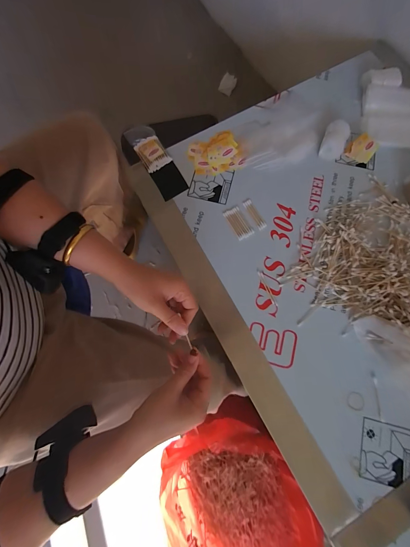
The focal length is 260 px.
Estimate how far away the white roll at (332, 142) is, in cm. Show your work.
Edges: (342, 119), (328, 160)
Actual span ≈ 10.1 cm
Apparent span = √((342 - 328)² + (160 - 119)²) = 43 px
Distance = focal length × actual span / apparent span = 260 × 10.1 / 43 = 61.1 cm
